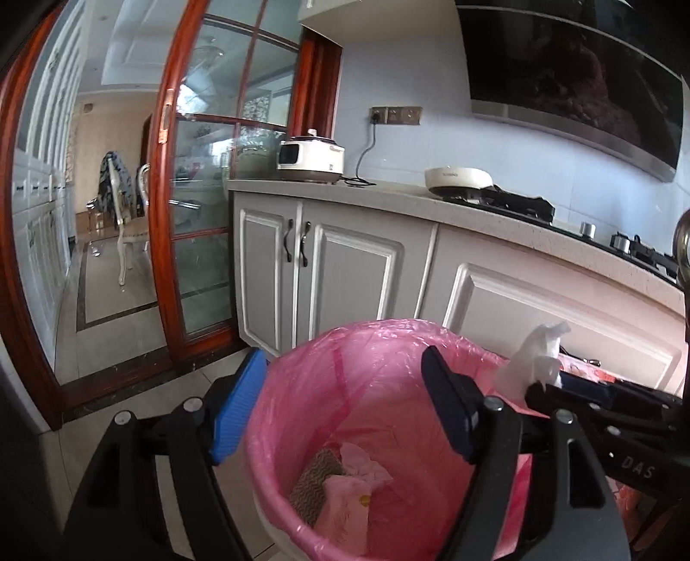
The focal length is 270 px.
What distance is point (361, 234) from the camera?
0.623m

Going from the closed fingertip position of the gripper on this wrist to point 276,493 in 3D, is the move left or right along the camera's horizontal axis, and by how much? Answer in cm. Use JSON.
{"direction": "left", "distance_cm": 3.4}

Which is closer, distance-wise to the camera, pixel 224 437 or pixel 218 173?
pixel 224 437

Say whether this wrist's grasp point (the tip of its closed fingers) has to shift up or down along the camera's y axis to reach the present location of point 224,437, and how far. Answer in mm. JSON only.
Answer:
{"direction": "down", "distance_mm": 20}

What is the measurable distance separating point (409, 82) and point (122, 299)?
2266mm

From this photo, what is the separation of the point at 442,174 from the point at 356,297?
0.453 metres

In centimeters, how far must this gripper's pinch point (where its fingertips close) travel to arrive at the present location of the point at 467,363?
18.2

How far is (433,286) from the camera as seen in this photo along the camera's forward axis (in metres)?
0.543

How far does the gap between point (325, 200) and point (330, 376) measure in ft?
1.580

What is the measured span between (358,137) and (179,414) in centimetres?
134.2

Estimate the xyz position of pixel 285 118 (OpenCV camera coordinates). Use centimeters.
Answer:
(-30.1, -85.2, 115.4)

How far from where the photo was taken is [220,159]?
3.228ft

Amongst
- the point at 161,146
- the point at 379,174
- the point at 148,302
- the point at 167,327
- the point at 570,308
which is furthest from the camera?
the point at 148,302

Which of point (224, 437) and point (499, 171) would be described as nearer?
point (224, 437)

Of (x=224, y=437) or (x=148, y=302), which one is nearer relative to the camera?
(x=224, y=437)

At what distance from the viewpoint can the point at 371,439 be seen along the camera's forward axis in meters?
0.298

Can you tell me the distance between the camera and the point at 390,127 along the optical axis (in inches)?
41.71

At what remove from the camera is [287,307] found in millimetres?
864

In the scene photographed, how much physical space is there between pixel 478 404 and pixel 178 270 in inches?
46.60

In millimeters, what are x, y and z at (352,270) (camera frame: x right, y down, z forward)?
(22, -33, 664)

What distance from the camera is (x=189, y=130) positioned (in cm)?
80.4

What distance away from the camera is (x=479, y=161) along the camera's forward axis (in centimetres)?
87.4

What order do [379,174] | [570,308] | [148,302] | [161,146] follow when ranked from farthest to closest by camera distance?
1. [148,302]
2. [379,174]
3. [161,146]
4. [570,308]

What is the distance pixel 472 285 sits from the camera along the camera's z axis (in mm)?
491

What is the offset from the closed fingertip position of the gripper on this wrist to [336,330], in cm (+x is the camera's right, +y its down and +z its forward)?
(-0.7, 1.0, 12.2)

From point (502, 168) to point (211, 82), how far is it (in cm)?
124.1

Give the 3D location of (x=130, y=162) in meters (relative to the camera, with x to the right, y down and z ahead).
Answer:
(-3.716, -2.105, 3.121)
